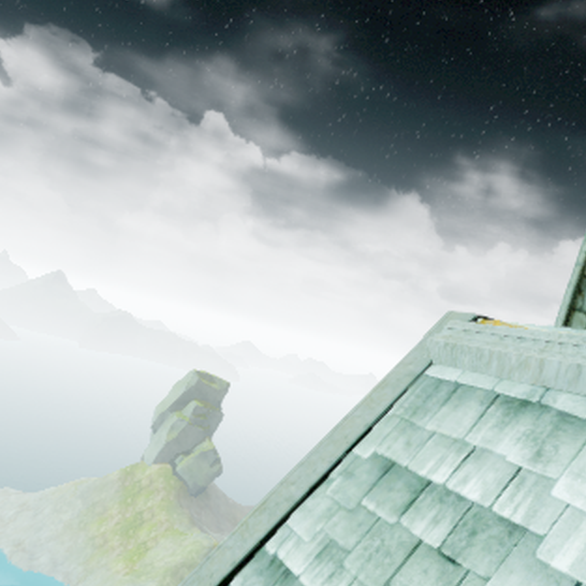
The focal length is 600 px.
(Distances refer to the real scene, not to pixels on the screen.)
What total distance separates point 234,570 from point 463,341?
344 centimetres

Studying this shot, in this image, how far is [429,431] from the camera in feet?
19.5

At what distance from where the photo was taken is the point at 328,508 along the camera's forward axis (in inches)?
236

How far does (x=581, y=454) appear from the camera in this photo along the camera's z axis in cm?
448

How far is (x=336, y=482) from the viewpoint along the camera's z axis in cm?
627

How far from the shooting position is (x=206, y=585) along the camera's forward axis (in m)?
6.10

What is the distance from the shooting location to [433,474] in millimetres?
5398

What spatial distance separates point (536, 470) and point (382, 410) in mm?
2283

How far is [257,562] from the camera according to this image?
6.02 m

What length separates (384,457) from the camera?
6.05 metres

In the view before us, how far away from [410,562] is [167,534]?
79.2 metres

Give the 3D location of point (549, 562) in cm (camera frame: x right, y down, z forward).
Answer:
(179, 187, 393)

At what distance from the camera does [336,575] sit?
203 inches

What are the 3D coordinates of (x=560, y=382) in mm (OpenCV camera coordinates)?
(2470, 830, 5221)

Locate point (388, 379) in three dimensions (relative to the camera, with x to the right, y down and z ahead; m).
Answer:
(1.21, 1.07, 7.24)

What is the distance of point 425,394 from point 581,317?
82.4 inches

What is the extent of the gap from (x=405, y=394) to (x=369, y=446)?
78 centimetres

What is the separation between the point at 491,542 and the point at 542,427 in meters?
1.15
